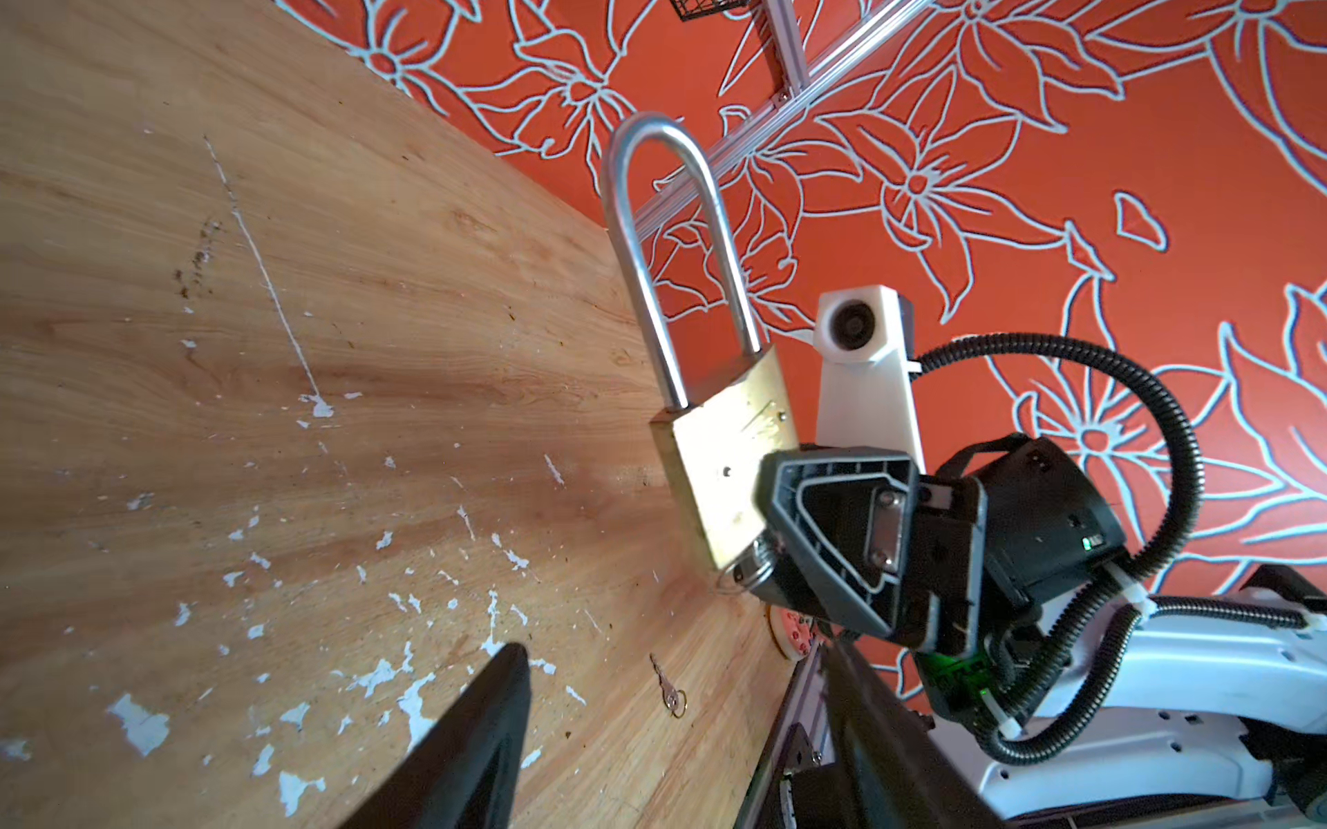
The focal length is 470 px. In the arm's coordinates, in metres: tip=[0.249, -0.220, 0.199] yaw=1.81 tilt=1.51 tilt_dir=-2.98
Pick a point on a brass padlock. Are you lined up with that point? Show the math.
Brass padlock: pixel (717, 459)
Where the gripper would land if it went straight down: below the picture
Offset right in the picture ≈ 0.001 m
Offset up in the picture ≈ 0.049 m
Picture right, in the arm's axes = (cos(yaw), sin(yaw)) = (cos(1.81), sin(1.81)) = (-0.237, 0.972)
Picture up, in the arm's axes = (-sin(yaw), cos(yaw)) = (-0.972, -0.237)
Move = offset right * picture right + offset up * picture up = 0.001 * (-0.237, 0.972) + 0.049 * (-0.972, -0.237) = (-0.048, -0.011) m
New position = tip + move = (0.249, -0.220) + (-0.048, -0.011) = (0.201, -0.231) m
Length of the move = sqrt((-0.048)^2 + (-0.011)^2) = 0.049 m
Lined up (within 0.02 m)? 0.049 >= 0.02, so no
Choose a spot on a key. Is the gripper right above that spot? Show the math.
Key: pixel (668, 693)
Where the gripper would land if it went straight down: below the picture
Offset right in the picture ≈ 0.233 m
Offset up in the picture ≈ 0.148 m
Picture right, in the arm's axes = (cos(yaw), sin(yaw)) = (cos(1.81), sin(1.81)) = (-0.237, 0.972)
Picture up, in the arm's axes = (-sin(yaw), cos(yaw)) = (-0.972, -0.237)
Move = offset right * picture right + offset up * picture up = 0.233 * (-0.237, 0.972) + 0.148 * (-0.972, -0.237) = (-0.199, 0.191) m
New position = tip + move = (0.249, -0.220) + (-0.199, 0.191) = (0.050, -0.029) m
Length of the move = sqrt((-0.199)^2 + 0.191^2) = 0.276 m
Lined up (within 0.02 m)? 0.276 >= 0.02, so no
